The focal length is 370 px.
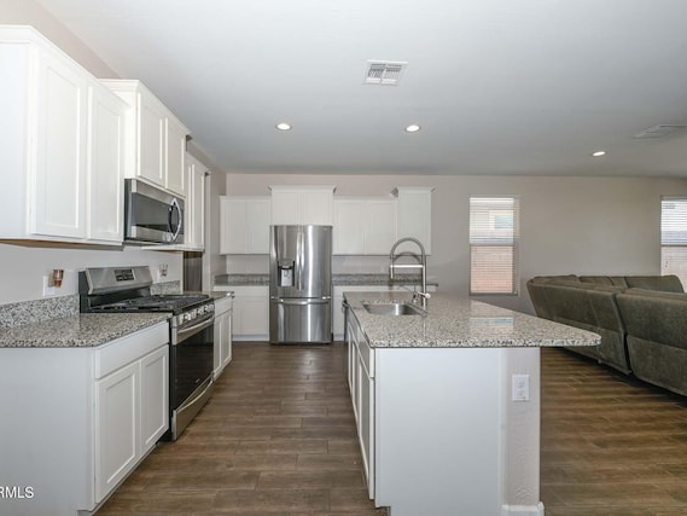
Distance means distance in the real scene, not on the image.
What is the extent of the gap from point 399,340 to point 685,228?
7345 millimetres

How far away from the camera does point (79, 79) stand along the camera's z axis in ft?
6.06

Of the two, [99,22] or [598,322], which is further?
[598,322]

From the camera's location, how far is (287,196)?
211 inches

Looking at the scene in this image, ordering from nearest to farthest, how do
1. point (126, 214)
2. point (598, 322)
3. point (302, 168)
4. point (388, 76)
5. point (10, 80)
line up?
point (10, 80), point (126, 214), point (388, 76), point (598, 322), point (302, 168)

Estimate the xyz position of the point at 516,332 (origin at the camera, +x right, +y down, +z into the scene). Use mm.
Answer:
(822, 357, 1811)

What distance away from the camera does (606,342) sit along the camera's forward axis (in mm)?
3985

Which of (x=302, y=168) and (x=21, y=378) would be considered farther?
(x=302, y=168)

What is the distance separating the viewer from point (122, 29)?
2.19m

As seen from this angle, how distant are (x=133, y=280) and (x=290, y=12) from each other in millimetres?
2239

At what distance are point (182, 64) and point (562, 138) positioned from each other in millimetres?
3941

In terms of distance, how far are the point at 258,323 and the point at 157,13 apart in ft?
13.1

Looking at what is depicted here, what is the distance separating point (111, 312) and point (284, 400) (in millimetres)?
1562

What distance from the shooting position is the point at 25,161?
1570mm

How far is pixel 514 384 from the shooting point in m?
1.79

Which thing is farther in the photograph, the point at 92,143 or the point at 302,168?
the point at 302,168

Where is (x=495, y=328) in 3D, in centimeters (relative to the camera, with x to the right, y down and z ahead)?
(77, 36, 193)

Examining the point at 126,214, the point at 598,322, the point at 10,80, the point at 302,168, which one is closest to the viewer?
the point at 10,80

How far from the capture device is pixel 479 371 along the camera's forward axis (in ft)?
5.89

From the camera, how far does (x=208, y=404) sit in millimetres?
3114

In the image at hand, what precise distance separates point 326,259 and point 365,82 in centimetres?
271

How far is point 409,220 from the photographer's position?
5.62 meters

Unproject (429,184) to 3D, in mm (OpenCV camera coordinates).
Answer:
(1401, -1209, 6188)
